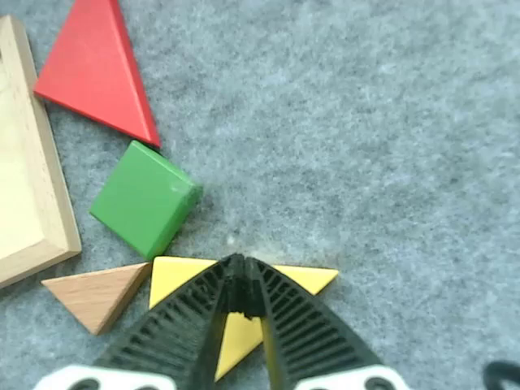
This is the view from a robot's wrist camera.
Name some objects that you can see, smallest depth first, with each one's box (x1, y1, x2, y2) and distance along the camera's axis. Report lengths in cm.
- yellow triangle block: [150, 257, 338, 380]; 12.2 cm
- green square block: [90, 141, 202, 260]; 14.2 cm
- brown wooden triangle block: [41, 262, 152, 335]; 14.2 cm
- red triangle block: [34, 0, 160, 146]; 15.8 cm
- wooden tray: [0, 16, 80, 288]; 15.9 cm

